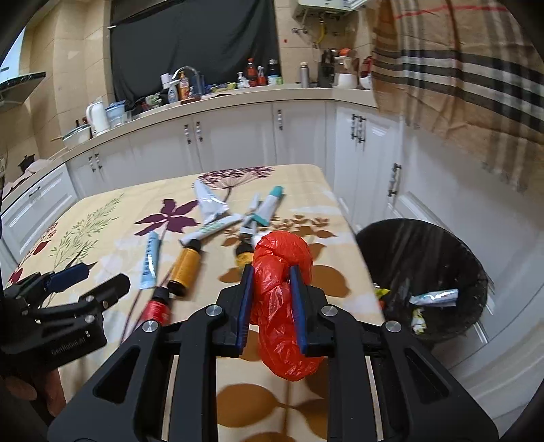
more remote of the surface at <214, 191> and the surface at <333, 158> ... The surface at <333, 158>.
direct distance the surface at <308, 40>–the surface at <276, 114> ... 851 mm.
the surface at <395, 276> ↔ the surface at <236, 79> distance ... 1649 mm.
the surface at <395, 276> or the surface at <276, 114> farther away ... The surface at <276, 114>.
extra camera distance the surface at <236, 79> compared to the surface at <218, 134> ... 302 mm.
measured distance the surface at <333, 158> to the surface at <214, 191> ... 986 mm.
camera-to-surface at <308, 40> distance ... 1151 mm.
